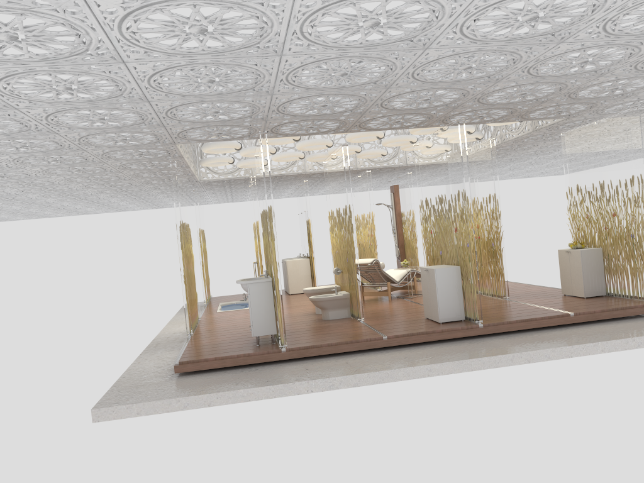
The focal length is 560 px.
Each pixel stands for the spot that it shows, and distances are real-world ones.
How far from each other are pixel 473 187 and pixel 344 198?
270 centimetres

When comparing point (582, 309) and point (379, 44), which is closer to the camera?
point (379, 44)

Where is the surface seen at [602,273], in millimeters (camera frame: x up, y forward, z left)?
(-485, 8352, -4196)

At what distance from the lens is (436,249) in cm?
822

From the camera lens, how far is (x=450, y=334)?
22.7 ft

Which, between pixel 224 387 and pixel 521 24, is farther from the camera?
pixel 224 387

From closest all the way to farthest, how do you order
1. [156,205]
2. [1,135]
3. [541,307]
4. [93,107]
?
[93,107] < [1,135] < [541,307] < [156,205]

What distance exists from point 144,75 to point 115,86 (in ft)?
1.15

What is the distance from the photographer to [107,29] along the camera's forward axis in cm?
370

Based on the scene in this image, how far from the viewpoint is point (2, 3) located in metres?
3.19

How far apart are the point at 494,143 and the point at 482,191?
2.81 feet

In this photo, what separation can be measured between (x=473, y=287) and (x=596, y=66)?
2866 millimetres

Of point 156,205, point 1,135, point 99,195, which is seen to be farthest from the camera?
point 156,205

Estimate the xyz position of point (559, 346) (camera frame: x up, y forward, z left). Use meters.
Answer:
(-1.16, 6.18, -2.63)

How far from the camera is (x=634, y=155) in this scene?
7.51 m

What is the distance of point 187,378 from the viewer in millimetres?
6295

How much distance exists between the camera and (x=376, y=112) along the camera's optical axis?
7.10 meters

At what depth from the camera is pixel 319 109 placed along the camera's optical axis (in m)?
6.66

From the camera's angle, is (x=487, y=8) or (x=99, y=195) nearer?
(x=487, y=8)

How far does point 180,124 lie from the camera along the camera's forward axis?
669cm

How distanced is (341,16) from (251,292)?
393 centimetres

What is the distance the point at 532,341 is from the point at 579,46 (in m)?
3.30

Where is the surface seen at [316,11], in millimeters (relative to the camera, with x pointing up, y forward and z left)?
(1534, 3711, 40)
